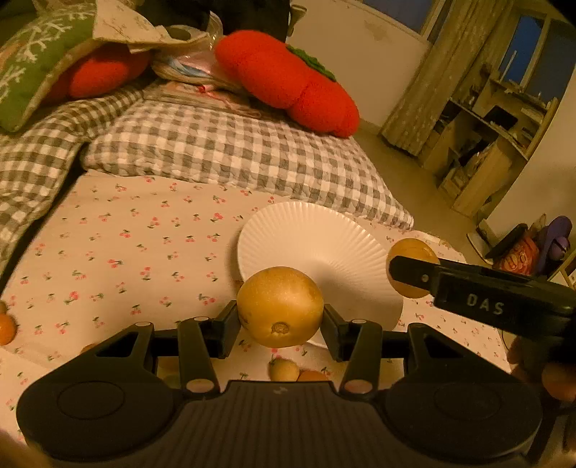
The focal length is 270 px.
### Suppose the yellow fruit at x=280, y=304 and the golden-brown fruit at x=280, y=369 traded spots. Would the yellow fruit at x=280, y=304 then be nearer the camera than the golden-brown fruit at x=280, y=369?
no

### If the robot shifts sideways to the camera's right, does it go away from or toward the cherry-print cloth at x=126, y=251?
away from

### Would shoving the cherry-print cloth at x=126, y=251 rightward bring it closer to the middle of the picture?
yes

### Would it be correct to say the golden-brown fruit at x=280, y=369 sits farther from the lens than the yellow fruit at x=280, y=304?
yes

